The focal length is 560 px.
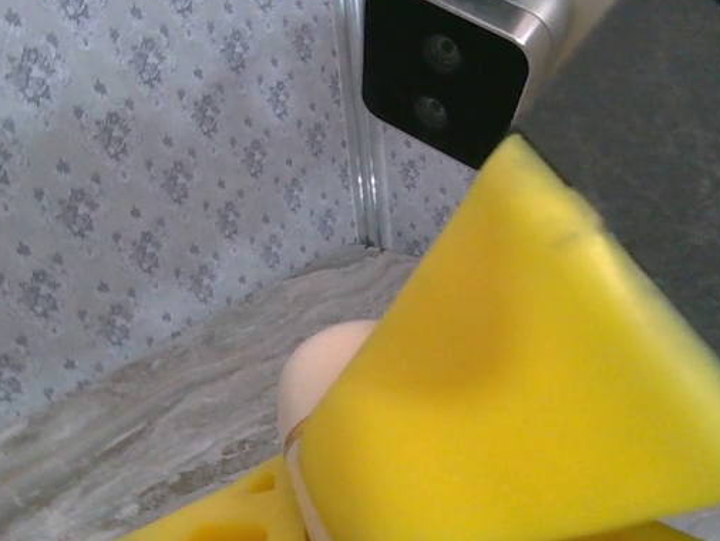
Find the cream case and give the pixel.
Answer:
[323, 376]

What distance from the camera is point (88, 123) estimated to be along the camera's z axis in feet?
1.902

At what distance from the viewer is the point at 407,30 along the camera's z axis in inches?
4.91

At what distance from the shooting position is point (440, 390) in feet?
0.147

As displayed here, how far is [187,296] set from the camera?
697 mm

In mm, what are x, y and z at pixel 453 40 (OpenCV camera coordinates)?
(20, -49, 120)

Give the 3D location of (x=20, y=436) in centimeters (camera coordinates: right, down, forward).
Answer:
(-30.9, 15.2, 52.5)

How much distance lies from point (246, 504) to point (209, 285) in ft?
2.201

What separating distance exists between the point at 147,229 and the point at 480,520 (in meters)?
0.654

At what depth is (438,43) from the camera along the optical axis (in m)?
0.122

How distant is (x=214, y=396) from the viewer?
547 millimetres

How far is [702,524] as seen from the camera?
34.9cm

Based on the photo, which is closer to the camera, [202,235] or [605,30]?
[605,30]

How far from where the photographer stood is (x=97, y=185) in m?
0.595

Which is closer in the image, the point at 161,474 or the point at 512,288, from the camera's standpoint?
the point at 512,288

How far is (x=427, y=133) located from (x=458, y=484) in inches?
4.43

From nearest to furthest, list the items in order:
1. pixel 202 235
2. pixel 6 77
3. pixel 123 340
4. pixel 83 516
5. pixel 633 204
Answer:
pixel 633 204 < pixel 83 516 < pixel 6 77 < pixel 123 340 < pixel 202 235

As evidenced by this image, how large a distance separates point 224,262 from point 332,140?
25.5 centimetres
